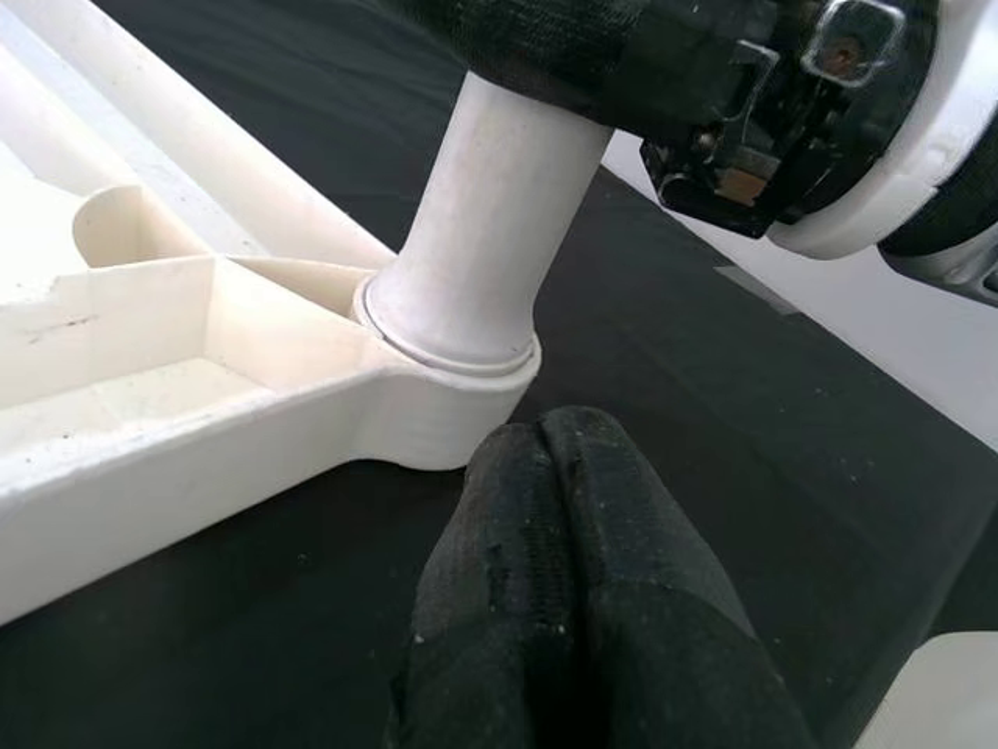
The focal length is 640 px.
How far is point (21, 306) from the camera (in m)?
0.152
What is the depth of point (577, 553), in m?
0.067
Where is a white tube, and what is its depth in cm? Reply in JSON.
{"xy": [518, 159], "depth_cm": 15.6}
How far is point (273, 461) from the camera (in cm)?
17.4
